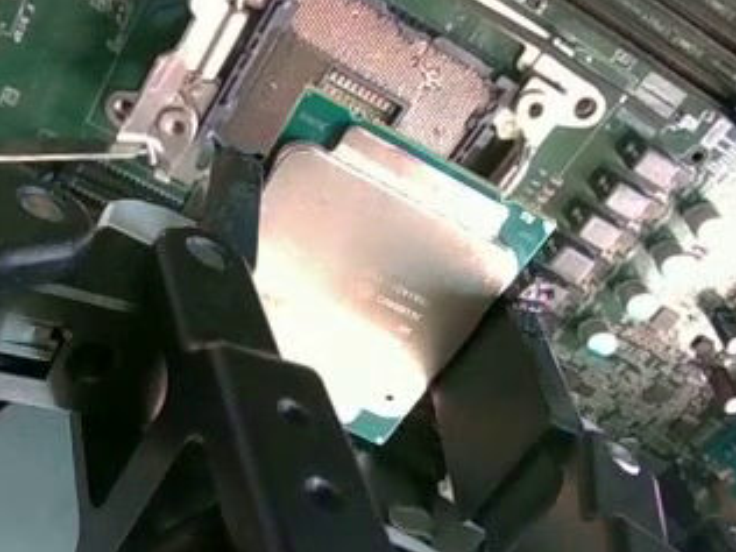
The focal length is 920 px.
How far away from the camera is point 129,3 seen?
0.679 feet

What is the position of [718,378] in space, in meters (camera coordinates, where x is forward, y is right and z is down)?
(0.267, 0.098, 0.029)

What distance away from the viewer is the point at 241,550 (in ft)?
0.238

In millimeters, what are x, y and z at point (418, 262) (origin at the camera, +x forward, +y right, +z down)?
(147, 8, -2)

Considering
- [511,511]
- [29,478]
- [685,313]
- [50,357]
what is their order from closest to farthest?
[50,357], [511,511], [29,478], [685,313]

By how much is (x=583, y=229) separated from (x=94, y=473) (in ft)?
0.523

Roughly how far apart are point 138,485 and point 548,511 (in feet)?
0.180

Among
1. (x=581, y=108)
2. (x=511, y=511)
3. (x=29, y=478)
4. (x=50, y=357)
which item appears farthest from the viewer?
(x=581, y=108)

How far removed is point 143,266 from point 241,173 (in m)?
0.032

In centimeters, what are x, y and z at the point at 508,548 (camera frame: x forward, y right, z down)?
(12.2, 1.9, 3.6)

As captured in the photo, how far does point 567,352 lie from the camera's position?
0.263 meters

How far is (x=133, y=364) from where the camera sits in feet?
0.345

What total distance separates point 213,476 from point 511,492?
0.206 ft

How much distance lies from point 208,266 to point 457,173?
0.168ft

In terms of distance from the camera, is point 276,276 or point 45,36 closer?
point 276,276

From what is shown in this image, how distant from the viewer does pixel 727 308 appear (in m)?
0.257

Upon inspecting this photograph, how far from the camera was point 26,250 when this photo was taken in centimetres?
9.4

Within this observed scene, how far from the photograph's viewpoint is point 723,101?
8.77 inches

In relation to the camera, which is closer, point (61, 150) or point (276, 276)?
point (276, 276)

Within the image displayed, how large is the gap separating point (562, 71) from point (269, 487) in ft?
0.547

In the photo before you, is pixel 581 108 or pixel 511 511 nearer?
pixel 511 511

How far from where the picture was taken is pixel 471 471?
5.52 inches

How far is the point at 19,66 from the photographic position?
0.213m
